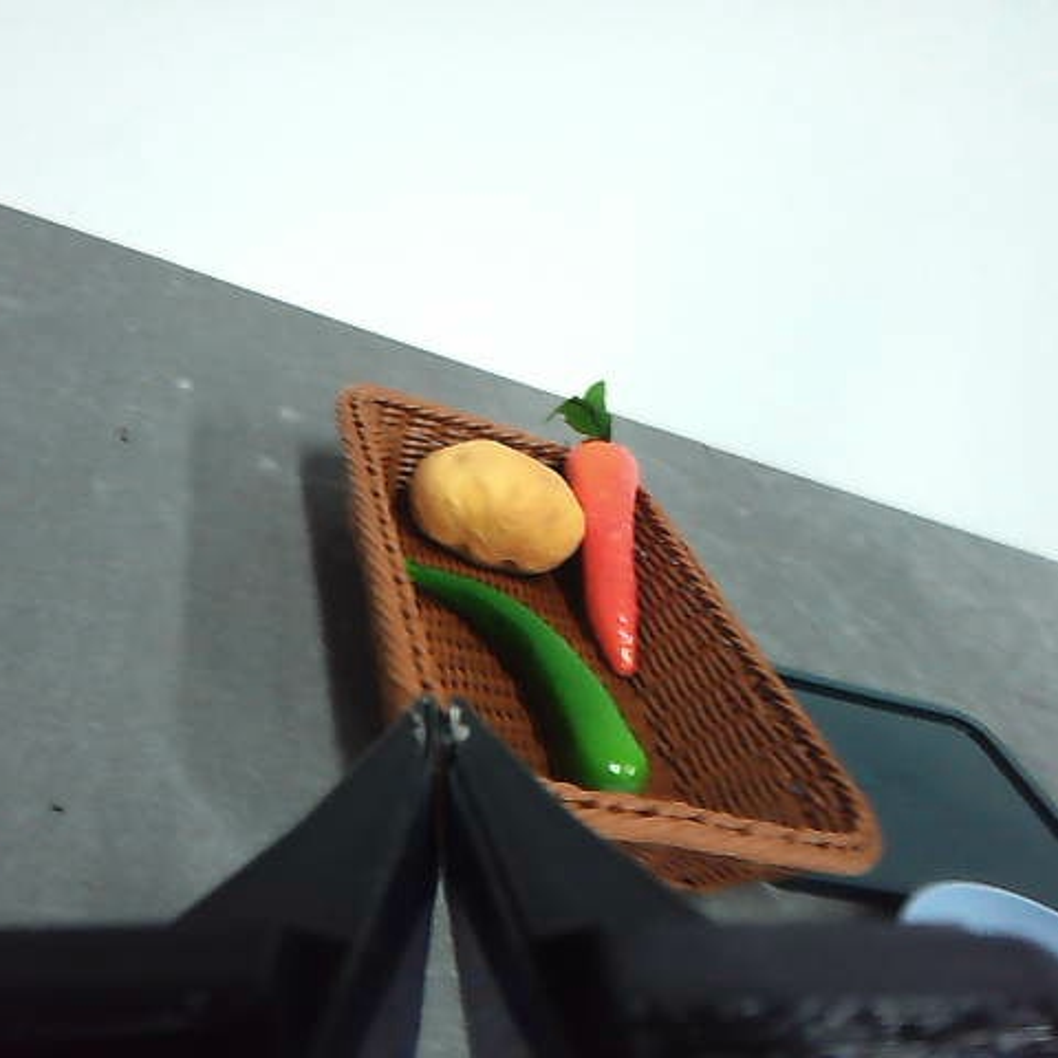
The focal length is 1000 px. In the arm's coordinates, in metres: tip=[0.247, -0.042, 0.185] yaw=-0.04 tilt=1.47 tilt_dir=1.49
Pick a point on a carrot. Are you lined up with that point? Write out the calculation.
Carrot: pixel (605, 549)
Where the gripper would land if lowered vertically: below the image
Offset right in the image ≈ 0.137 m
Offset up in the image ≈ 0.343 m
Image right, in the arm's axes = (cos(yaw), sin(yaw)) = (cos(-0.04), sin(-0.04)) = (0.999, -0.040)
Image up, in the arm's axes = (-sin(yaw), cos(yaw)) = (0.040, 0.999)
Move = offset right × image right + offset up × image up = 0.137 × (0.999, -0.040) + 0.343 × (0.040, 0.999) = (0.151, 0.337) m
Goal = tip + move = (0.247, -0.042) + (0.151, 0.337) = (0.398, 0.295) m
Distance to move = √(0.151² + 0.337²) = 0.369 m
Lined up (within 0.02 m)? 0.369 ≥ 0.02, so no
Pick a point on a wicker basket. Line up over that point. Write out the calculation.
Wicker basket: pixel (378, 574)
Where the gripper would land if lowered vertically: below the image
Offset right in the image ≈ 0.018 m
Offset up in the image ≈ 0.225 m
Image right, in the arm's axes = (cos(yaw), sin(yaw)) = (cos(-0.04), sin(-0.04)) = (0.999, -0.040)
Image up, in the arm's axes = (-sin(yaw), cos(yaw)) = (0.040, 0.999)
Move = offset right × image right + offset up × image up = 0.018 × (0.999, -0.040) + 0.225 × (0.040, 0.999) = (0.027, 0.224) m
Goal = tip + move = (0.247, -0.042) + (0.027, 0.224) = (0.274, 0.182) m
Distance to move = √(0.027² + 0.224²) = 0.226 m
Lined up before the move (within 0.02 m)? 0.226 ≥ 0.02, so no
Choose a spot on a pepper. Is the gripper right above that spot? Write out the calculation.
Pepper: pixel (534, 668)
Where the gripper would land if lowered vertically: below the image
Offset right in the image ≈ 0.099 m
Offset up in the image ≈ 0.245 m
Image right, in the arm's axes = (cos(yaw), sin(yaw)) = (cos(-0.04), sin(-0.04)) = (0.999, -0.040)
Image up, in the arm's axes = (-sin(yaw), cos(yaw)) = (0.040, 0.999)
Move = offset right × image right + offset up × image up = 0.099 × (0.999, -0.040) + 0.245 × (0.040, 0.999) = (0.109, 0.241) m
Goal = tip + move = (0.247, -0.042) + (0.109, 0.241) = (0.356, 0.199) m
Distance to move = √(0.109² + 0.241²) = 0.265 m
Lined up (within 0.02 m)? 0.265 ≥ 0.02, so no
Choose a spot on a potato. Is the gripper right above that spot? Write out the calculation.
Potato: pixel (497, 503)
Where the gripper would land if lowered vertically: below the image
Offset right in the image ≈ 0.074 m
Offset up in the image ≈ 0.333 m
Image right, in the arm's axes = (cos(yaw), sin(yaw)) = (cos(-0.04), sin(-0.04)) = (0.999, -0.040)
Image up, in the arm's axes = (-sin(yaw), cos(yaw)) = (0.040, 0.999)
Move = offset right × image right + offset up × image up = 0.074 × (0.999, -0.040) + 0.333 × (0.040, 0.999) = (0.087, 0.330) m
Goal = tip + move = (0.247, -0.042) + (0.087, 0.330) = (0.334, 0.288) m
Distance to move = √(0.087² + 0.330²) = 0.341 m
Lined up (within 0.02 m)? 0.341 ≥ 0.02, so no
